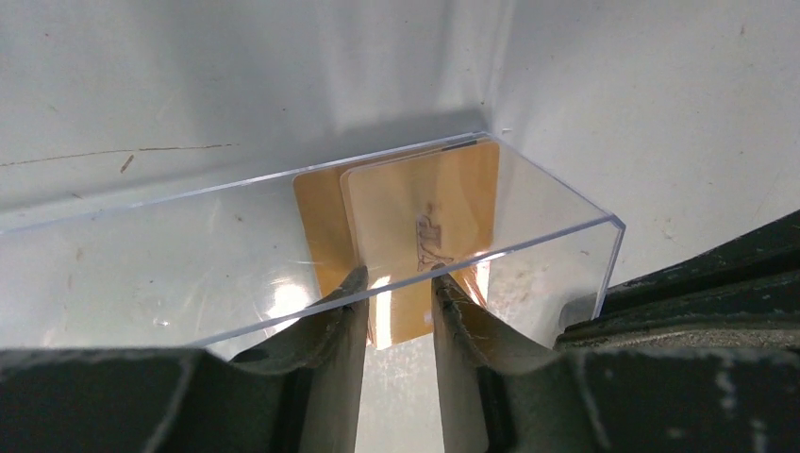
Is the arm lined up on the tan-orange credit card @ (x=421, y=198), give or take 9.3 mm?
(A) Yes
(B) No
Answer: B
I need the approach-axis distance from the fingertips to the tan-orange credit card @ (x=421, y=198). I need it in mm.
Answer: 20 mm.
